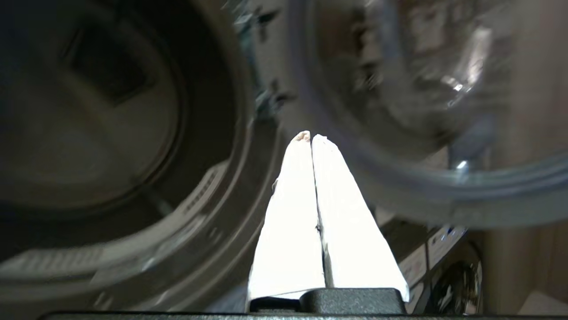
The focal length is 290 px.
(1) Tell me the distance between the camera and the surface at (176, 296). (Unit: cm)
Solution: The depth at the surface at (176, 296) is 42.5 cm.
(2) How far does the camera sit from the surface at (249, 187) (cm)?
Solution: The camera is separated from the surface at (249, 187) by 48.3 cm.
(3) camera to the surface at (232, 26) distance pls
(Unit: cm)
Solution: The distance from the camera to the surface at (232, 26) comes out to 39.3 cm.
